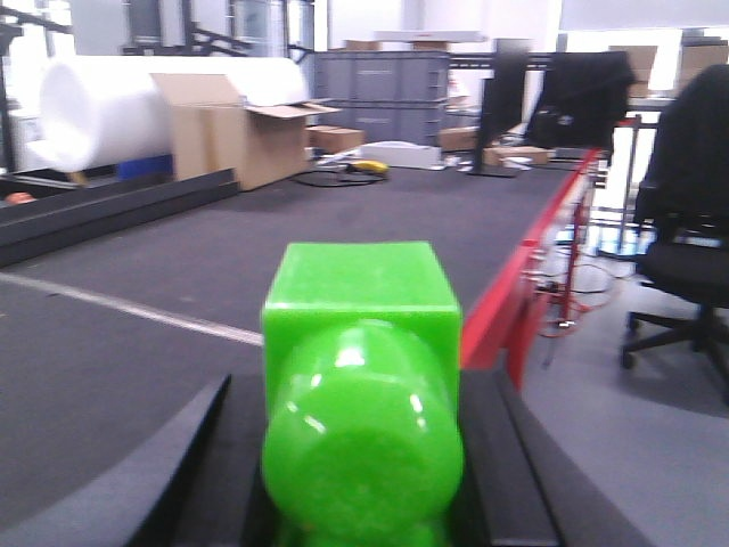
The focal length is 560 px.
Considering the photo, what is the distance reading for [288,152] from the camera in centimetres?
197.4

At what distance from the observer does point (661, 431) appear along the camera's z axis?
1.982 metres

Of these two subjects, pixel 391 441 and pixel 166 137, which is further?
pixel 166 137

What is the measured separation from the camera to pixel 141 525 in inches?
2.76

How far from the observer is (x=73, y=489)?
499 mm

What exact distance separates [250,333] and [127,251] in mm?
554

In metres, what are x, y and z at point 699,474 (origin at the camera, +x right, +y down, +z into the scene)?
(1.099, 0.713, 1.773)

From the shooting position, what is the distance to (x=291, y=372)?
0.089 meters

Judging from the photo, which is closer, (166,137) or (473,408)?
(473,408)

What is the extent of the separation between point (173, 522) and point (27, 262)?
1.278m

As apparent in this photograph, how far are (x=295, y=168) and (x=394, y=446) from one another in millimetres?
2006

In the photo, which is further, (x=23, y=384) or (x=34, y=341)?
(x=34, y=341)

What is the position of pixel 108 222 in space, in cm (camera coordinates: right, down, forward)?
(-57.4, -5.9, 135.5)

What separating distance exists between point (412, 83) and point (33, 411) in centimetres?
208.2

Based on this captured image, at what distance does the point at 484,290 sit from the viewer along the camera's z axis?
98.9 cm

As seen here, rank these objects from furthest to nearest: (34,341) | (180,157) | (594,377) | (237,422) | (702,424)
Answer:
(594,377), (702,424), (180,157), (34,341), (237,422)

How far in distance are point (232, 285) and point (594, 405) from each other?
1666mm

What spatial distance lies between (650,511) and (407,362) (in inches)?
75.83

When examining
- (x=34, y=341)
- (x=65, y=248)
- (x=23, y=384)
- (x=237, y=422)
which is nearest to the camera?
(x=237, y=422)

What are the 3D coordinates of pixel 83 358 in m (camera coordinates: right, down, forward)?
(-0.348, 0.145, 0.744)

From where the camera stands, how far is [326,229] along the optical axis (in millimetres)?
1375

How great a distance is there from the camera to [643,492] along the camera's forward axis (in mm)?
1709

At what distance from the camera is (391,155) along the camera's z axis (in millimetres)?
2207
